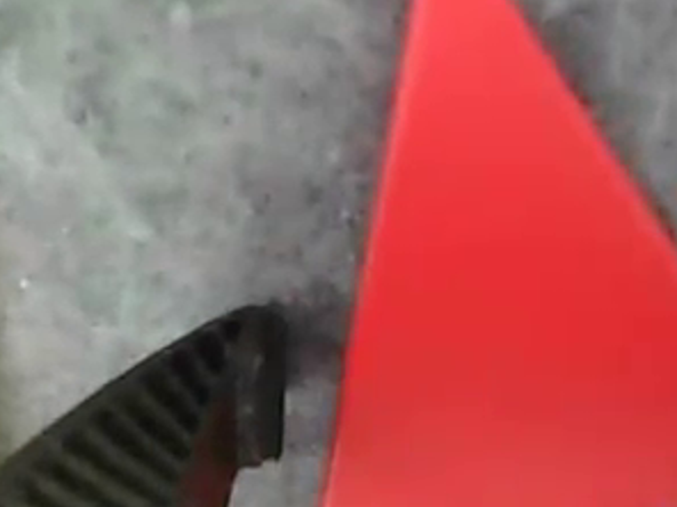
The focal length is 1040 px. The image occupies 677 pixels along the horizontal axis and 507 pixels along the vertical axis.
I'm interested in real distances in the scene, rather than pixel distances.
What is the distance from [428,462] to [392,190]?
0.03 metres

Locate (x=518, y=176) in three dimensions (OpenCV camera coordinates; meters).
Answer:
(0.018, -0.008, 0.102)

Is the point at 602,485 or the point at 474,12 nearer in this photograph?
the point at 474,12

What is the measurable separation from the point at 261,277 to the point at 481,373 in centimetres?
2.6

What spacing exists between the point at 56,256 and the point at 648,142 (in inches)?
2.52

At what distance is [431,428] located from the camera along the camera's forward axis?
0.378 ft

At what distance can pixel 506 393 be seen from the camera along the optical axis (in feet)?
0.37

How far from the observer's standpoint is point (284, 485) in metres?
0.12

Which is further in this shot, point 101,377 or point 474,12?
point 101,377

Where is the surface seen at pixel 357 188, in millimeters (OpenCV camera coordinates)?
(2, -7, 109)

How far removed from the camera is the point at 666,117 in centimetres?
10.6

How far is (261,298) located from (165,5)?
0.111 ft

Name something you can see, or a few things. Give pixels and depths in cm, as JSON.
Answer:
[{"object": "red triangle", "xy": [522, 279], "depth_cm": 10.7}]

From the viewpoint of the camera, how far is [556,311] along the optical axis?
10.8 cm

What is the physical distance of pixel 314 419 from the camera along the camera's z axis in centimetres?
12.1

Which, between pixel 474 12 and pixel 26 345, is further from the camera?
pixel 26 345

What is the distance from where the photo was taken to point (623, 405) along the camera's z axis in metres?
0.11

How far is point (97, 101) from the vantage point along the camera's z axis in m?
0.11
